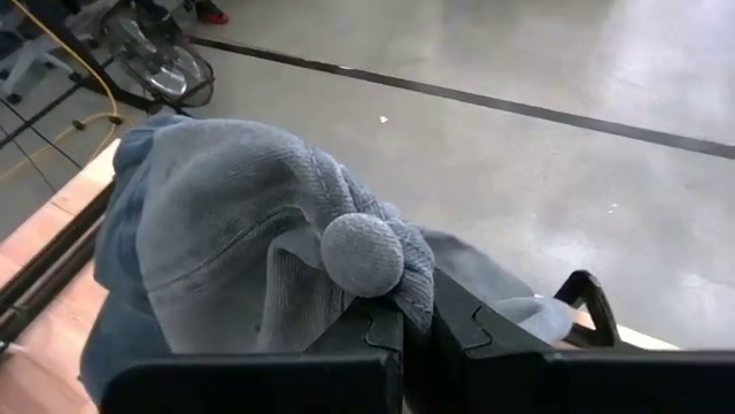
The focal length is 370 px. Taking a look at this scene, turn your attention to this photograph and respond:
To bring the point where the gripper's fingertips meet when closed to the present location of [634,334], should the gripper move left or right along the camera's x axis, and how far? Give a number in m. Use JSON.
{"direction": "right", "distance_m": 0.280}

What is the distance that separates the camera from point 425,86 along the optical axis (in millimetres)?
1982

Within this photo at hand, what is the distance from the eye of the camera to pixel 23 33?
2.451 metres

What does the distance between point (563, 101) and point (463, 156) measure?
58.8 cm

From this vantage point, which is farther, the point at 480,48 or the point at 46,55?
the point at 46,55

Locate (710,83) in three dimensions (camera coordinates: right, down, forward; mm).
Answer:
(1557, -580, 1713)

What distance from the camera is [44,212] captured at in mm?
657

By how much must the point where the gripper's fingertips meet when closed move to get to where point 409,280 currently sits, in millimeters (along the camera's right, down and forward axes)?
(-3, -3, -28)

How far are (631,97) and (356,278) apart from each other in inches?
83.31

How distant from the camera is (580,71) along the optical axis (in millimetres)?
1877

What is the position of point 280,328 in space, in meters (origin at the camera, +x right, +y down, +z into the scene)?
(-0.026, 0.033, 0.101)

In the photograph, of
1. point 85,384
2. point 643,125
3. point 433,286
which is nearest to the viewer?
point 433,286

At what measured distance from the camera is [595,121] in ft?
5.513

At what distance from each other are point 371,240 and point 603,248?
4.934 ft

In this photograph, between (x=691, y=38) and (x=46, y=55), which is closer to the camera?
(x=691, y=38)

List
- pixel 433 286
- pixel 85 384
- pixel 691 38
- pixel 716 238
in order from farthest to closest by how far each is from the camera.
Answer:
pixel 691 38 → pixel 716 238 → pixel 85 384 → pixel 433 286

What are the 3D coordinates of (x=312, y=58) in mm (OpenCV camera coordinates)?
(-386, -933, 2310)

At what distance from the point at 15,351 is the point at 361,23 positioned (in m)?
2.428

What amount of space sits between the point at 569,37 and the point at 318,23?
1.570m

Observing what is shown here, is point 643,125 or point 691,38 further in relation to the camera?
point 691,38

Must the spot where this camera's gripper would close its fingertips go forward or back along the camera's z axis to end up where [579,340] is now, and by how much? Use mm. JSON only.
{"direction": "forward", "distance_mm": 301}

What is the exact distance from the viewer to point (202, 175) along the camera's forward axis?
0.104m

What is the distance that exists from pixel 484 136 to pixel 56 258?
158.0cm

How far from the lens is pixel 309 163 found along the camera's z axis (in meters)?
0.096

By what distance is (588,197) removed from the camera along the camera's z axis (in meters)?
1.459

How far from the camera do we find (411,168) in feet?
5.515

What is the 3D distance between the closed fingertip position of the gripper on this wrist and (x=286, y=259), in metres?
0.036
